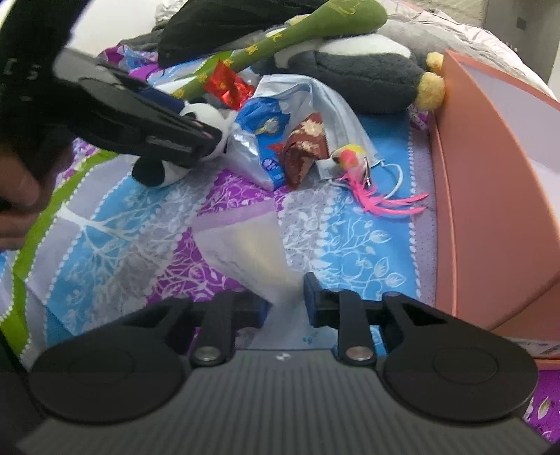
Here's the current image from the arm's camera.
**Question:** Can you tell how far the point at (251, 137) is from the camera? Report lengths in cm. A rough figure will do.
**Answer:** 24 cm from the camera.

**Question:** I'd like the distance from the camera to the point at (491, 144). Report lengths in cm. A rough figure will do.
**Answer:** 12 cm from the camera.

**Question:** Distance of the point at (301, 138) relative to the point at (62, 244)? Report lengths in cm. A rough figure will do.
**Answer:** The distance is about 27 cm.

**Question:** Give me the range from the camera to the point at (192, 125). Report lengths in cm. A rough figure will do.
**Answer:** I'd say 14 cm.

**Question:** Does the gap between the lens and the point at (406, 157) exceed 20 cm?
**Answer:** Yep

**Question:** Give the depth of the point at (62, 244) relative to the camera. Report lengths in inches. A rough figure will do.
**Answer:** Roughly 8 in.

